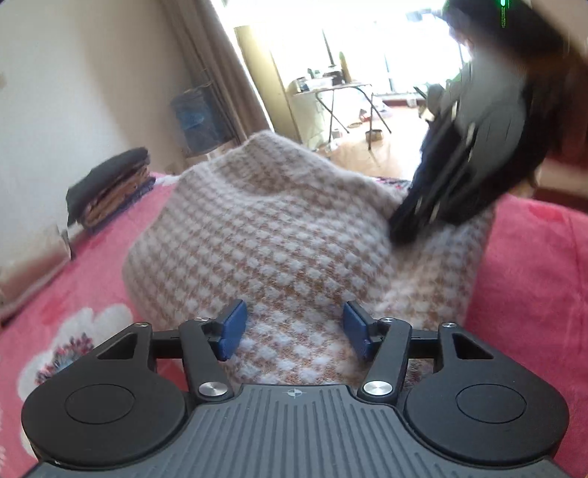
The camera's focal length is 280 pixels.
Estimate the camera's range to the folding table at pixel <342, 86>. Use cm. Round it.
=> 150 centimeters
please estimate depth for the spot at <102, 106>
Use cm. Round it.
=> 114 centimeters
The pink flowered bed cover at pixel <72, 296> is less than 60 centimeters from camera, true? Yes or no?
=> yes
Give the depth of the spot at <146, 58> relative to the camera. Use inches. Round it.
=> 49 inches
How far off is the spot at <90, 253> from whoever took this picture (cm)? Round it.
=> 48 centimeters
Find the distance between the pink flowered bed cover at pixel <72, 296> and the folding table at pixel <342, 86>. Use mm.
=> 1674 millimeters
